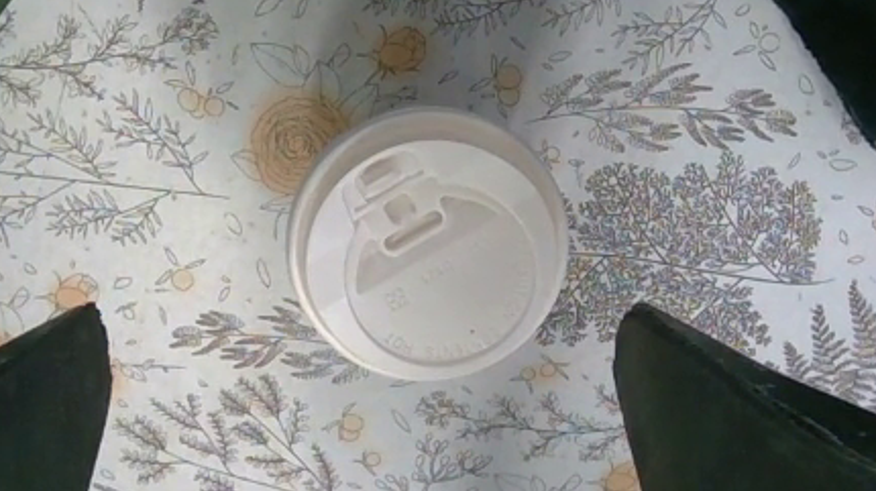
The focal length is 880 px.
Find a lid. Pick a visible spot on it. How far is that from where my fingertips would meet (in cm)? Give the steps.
Where the fingertips would meet: pixel (360, 320), depth ≈ 14.9 cm
Lid: pixel (430, 212), depth ≈ 26.7 cm
Forward = object depth - fingertip depth = 26.7 - 14.9 = 11.8 cm
Right of the fingertips ≈ 2.1 cm
Down from the fingertips ≈ -1.8 cm
Straight-line distance = √(forward² + right² + down²) = √(11.8² + 2.1² + (-1.8)²) = 12.1 cm
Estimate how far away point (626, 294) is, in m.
0.382
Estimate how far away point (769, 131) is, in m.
0.365
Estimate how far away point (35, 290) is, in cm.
37.7
